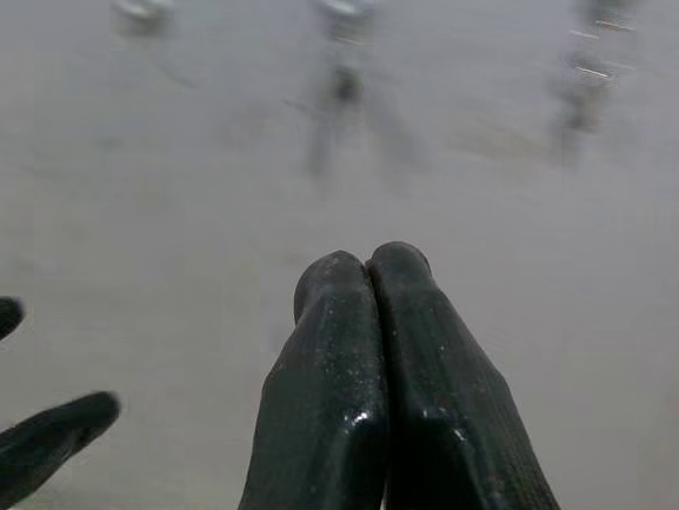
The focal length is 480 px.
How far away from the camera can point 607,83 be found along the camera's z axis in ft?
1.431

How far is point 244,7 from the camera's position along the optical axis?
0.461m

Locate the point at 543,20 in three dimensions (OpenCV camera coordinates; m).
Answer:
(0.182, -0.209, 0.425)

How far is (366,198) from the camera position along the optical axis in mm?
527

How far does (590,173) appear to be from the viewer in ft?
1.562

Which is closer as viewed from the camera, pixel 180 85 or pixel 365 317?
pixel 365 317

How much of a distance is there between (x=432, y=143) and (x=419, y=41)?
0.098 metres

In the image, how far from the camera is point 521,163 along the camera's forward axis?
0.484 metres

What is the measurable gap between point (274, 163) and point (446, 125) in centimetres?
18.8

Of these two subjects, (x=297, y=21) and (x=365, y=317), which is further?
(x=297, y=21)

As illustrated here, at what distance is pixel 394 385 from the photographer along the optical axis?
6.2cm

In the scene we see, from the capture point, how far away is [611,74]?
43.3 centimetres

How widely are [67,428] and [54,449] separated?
0.038 feet

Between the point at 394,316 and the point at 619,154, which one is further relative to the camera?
the point at 619,154

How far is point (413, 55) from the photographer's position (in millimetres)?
455

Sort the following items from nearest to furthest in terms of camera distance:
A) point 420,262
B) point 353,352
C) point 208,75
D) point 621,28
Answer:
point 353,352 → point 420,262 → point 621,28 → point 208,75

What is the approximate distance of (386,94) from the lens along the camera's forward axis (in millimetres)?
474

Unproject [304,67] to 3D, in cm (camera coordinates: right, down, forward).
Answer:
(-3.6, -18.7, 47.5)

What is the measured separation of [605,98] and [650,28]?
0.062 metres

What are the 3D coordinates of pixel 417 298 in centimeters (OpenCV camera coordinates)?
(1.2, 0.7, 7.4)

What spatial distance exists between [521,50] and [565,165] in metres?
0.121

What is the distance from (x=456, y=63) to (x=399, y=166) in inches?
4.48

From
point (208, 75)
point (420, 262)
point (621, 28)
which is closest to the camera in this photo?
point (420, 262)
